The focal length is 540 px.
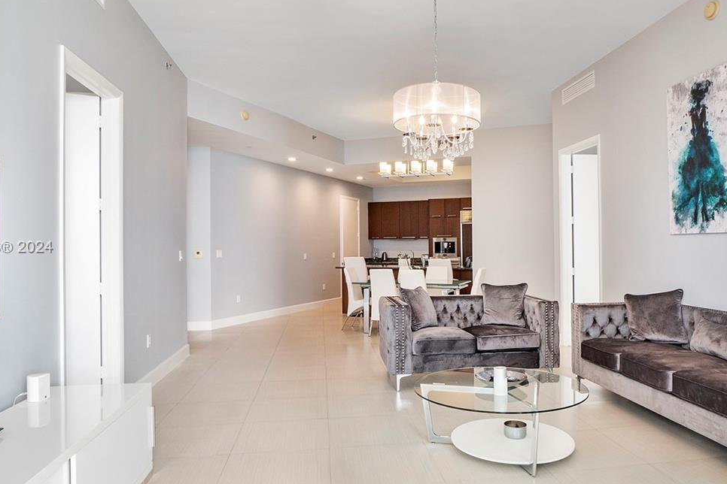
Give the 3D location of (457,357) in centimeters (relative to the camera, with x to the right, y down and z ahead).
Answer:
(80, 96, 438)

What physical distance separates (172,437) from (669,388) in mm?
3116

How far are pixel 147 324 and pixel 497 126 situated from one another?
18.0ft

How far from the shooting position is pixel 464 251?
11.2 m

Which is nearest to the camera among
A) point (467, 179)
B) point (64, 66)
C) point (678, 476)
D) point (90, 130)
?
point (678, 476)

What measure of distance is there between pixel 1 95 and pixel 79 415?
1.45 meters

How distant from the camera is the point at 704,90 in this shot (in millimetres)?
3756

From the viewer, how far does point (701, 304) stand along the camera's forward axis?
12.5ft

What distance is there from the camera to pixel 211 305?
8.17 meters

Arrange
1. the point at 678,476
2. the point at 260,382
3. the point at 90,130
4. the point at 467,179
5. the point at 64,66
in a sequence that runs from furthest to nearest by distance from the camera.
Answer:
the point at 467,179 > the point at 260,382 > the point at 90,130 > the point at 64,66 > the point at 678,476

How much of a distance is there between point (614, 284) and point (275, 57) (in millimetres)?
4002

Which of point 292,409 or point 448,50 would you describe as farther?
point 448,50

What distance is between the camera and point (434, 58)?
521 cm

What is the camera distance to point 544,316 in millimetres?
4479

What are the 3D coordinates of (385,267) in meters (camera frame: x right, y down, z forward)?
(0.45, 0.47, 9.95)

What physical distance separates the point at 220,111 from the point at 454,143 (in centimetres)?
341

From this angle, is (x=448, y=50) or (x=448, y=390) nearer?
(x=448, y=390)

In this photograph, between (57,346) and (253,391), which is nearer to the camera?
(57,346)

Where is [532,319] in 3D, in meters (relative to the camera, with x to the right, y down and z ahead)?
(1.52, 0.69, 4.66)

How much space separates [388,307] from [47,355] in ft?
8.06

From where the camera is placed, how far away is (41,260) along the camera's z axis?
2864 mm

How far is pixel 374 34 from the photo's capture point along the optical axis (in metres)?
4.77

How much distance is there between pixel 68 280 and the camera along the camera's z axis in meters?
4.00
